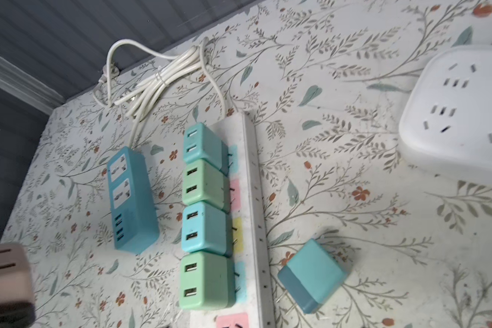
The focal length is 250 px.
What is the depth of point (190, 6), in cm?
46.9
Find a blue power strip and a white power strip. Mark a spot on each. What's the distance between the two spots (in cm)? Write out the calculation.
Blue power strip: at (135, 224), depth ≈ 32.4 cm
White power strip: at (234, 129), depth ≈ 29.7 cm
Gap across the image ≈ 16.9 cm
Depth gap = 32.4 - 29.7 = 2.7 cm
Distance = √(gap across the image² + depth gap²) = √(16.9² + 2.7²) = 17.1 cm
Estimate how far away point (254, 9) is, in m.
0.410
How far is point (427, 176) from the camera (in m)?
0.215
